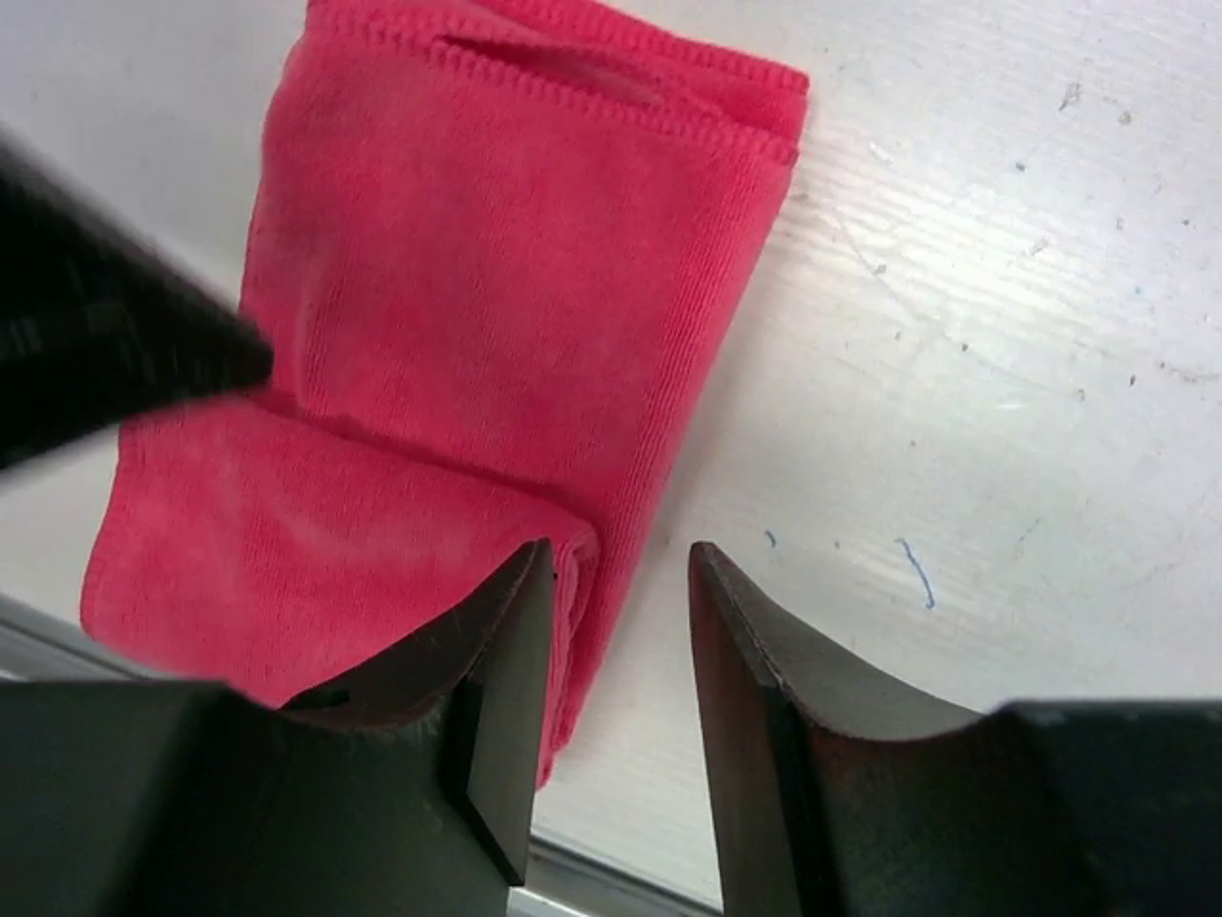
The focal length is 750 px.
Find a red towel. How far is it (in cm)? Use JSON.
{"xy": [520, 195], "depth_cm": 19.5}
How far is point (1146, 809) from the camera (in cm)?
3.1
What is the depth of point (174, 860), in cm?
3.1
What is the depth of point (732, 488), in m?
0.225
